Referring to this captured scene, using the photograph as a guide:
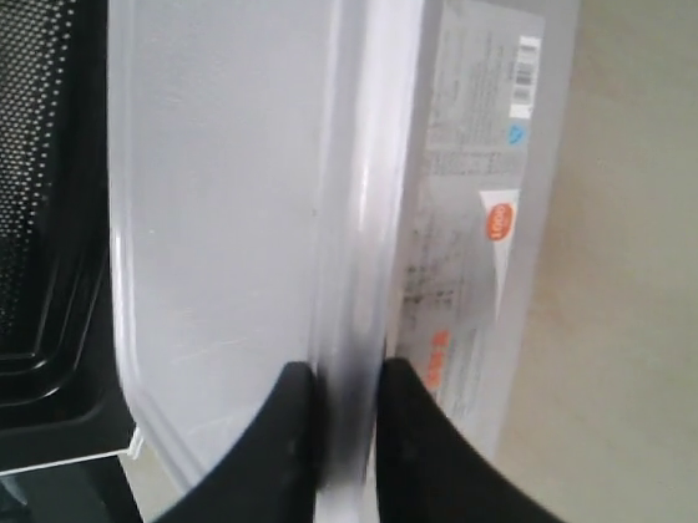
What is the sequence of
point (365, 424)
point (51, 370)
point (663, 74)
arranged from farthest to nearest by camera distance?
point (51, 370) → point (663, 74) → point (365, 424)

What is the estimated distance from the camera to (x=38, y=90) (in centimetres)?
22.5

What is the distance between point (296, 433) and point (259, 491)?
0.59 inches

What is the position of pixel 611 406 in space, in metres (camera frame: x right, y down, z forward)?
(0.064, 0.035, 0.153)

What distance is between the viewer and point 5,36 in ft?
0.697

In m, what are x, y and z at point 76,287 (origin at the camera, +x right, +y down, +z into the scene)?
(-0.118, 0.011, 0.268)

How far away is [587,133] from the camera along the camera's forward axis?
0.506 feet

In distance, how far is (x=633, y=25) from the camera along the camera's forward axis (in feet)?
0.478

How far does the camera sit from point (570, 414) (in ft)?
0.527

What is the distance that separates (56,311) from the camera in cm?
27.1

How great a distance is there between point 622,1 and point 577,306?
0.075 meters

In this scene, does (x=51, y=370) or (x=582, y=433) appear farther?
(x=51, y=370)

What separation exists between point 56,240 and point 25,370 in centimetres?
6.5

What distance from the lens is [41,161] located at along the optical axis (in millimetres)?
238

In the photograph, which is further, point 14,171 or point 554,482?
point 14,171

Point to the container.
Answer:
(223, 193)

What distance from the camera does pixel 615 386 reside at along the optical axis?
15.2 cm

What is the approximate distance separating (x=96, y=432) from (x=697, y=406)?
0.266 m
